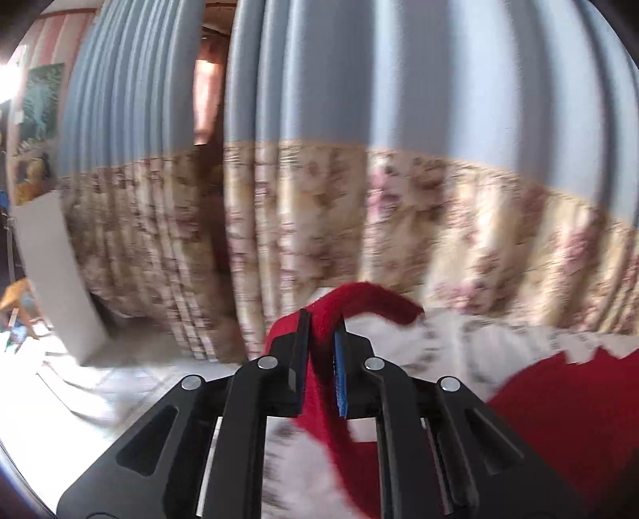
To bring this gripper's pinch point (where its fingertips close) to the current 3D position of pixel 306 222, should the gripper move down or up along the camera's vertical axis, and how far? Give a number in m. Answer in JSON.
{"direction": "up", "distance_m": 0.110}

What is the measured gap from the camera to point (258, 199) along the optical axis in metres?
0.56

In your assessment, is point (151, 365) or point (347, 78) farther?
point (151, 365)

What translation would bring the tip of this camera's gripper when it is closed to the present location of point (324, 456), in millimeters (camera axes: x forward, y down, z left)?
(44, 153, -5)

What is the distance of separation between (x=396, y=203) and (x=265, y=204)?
0.956 ft

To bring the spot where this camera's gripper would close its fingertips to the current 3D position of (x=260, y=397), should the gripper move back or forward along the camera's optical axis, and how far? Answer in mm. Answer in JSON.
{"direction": "back", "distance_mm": 69}

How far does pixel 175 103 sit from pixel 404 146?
676 millimetres

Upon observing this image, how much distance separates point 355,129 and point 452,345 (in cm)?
44.7

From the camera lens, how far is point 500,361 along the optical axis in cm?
26.4

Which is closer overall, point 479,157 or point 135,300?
point 479,157

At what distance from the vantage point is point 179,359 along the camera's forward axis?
3.428 feet

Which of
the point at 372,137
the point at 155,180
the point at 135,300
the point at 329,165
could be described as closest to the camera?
the point at 372,137

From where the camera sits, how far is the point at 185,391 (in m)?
0.06

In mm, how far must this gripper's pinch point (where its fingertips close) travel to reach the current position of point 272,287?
528

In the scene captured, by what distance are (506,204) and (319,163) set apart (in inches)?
15.30

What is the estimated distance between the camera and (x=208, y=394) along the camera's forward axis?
0.215ft

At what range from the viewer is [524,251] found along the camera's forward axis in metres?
0.44

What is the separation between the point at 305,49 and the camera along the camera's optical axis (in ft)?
1.17

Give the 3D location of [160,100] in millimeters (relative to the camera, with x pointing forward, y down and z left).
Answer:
(543, -497, 504)

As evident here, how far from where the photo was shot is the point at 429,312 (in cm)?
38.0

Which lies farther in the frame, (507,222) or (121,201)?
(121,201)

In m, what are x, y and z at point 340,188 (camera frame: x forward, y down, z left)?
(0.568, -0.160, -0.049)

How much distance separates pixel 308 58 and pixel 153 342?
1.47 m

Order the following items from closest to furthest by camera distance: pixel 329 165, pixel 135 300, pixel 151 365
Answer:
pixel 329 165 < pixel 151 365 < pixel 135 300

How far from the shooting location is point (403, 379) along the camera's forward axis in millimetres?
68

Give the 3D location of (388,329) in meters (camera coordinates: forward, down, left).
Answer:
(0.343, 0.108, -0.101)

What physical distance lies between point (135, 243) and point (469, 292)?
51.41 inches
